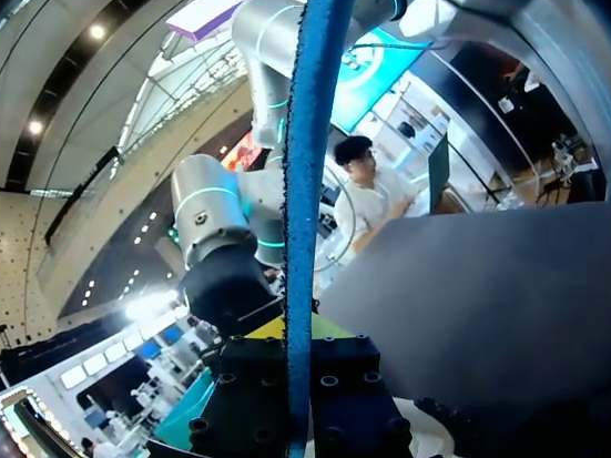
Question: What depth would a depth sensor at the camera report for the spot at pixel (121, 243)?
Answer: 4.93m

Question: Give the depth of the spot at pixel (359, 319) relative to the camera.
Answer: 0.49m

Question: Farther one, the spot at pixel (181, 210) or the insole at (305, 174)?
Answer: The spot at pixel (181, 210)

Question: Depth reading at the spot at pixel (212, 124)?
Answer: 5.35m

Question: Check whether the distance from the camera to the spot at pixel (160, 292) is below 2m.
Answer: Nope

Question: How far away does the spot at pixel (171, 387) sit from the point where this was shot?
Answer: 3.81m

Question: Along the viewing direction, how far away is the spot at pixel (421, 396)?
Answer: 0.19m

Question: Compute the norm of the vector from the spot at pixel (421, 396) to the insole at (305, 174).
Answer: 0.28m

